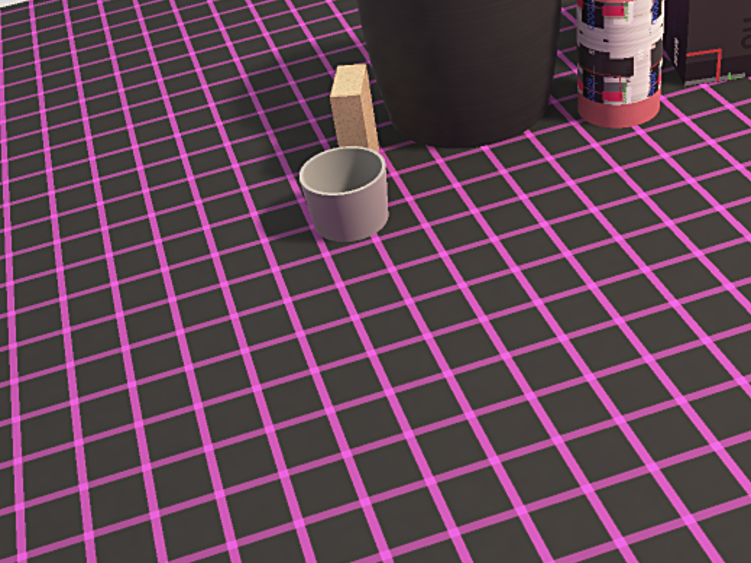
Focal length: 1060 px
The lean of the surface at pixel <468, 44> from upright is 3°.
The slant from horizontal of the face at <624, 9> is 90°.
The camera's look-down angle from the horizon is 38°.
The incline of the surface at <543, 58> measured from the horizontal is 83°.
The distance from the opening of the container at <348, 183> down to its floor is 0.03 m.
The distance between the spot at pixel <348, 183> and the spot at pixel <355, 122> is 0.03 m.
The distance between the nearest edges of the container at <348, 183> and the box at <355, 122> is 0.01 m.
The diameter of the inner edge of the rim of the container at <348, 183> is 0.04 m.
